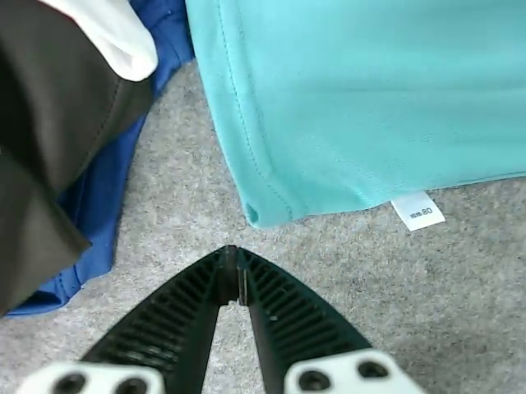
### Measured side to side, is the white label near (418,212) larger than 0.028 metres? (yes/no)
no

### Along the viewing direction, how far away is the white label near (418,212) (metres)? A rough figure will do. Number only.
0.17

